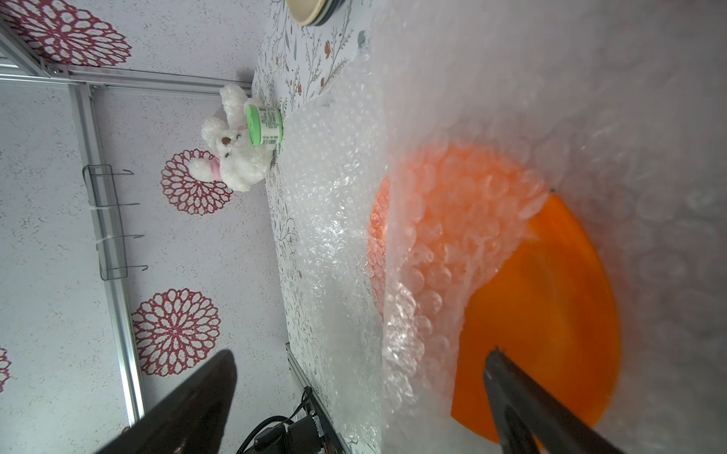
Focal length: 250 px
(1) Can you tell how far the spot at pixel (x=172, y=397) is from the camera?
Solution: Approx. 7.0cm.
(2) How far does the spot at pixel (x=189, y=47) lie from the point of view of this shot?
Solution: Approx. 56.7cm.
(3) If I'm looking through this camera, how far away is the spot at pixel (x=63, y=203)?
Solution: Approx. 56.5cm.
(4) Which one is less deep in the scene, the spot at pixel (x=620, y=147) or the spot at pixel (x=219, y=73)?
Solution: The spot at pixel (x=620, y=147).
(5) How far off is the spot at pixel (x=189, y=47) from the spot at pixel (x=63, y=203)?
Solution: Approx. 43.0cm.
(6) At what distance from the camera does the spot at pixel (x=214, y=270) appear?
Solution: Approx. 71.8cm.
(7) The spot at pixel (x=186, y=157) is how far from the camera?
Solution: Approx. 69.0cm.
(8) Between the spot at pixel (x=186, y=157) and the spot at pixel (x=219, y=73), what's the distance?
Solution: Approx. 22.8cm.
